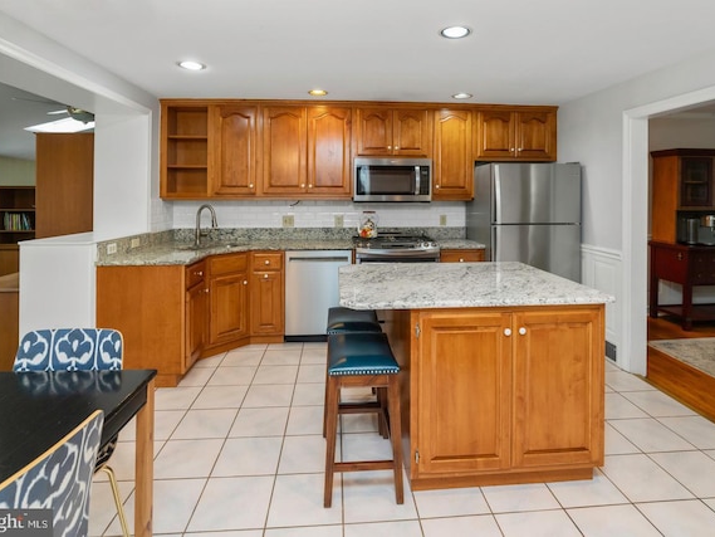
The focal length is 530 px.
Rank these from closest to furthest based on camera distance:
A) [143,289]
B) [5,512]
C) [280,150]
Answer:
[5,512] < [143,289] < [280,150]

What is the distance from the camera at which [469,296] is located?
7.02 ft

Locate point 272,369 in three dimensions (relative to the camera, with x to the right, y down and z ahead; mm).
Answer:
(-642, 756, 3975)

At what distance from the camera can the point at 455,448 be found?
218cm

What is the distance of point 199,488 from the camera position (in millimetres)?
2296

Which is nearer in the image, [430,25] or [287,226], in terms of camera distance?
[430,25]

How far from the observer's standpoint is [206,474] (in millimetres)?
2417

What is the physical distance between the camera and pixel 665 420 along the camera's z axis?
2.96m

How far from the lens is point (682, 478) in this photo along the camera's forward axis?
2320 millimetres

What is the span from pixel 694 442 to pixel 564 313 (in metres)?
1.25

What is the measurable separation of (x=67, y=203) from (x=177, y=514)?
3.65 metres

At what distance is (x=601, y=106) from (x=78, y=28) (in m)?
3.63

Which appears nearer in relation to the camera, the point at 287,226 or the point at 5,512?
the point at 5,512

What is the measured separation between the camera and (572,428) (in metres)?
2.22

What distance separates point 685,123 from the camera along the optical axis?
18.5 ft

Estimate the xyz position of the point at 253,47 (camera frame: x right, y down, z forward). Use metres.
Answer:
(-0.61, -1.30, 3.10)

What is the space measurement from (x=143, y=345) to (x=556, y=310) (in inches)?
107

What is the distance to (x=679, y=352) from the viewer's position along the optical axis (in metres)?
4.29

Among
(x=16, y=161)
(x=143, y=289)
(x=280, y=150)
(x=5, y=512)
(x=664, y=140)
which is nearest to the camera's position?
(x=5, y=512)

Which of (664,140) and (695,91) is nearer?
(695,91)

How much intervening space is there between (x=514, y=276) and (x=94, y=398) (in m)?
2.00

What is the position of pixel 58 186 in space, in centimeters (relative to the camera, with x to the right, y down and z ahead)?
(-268, -73, 478)

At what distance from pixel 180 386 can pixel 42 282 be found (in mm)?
1104
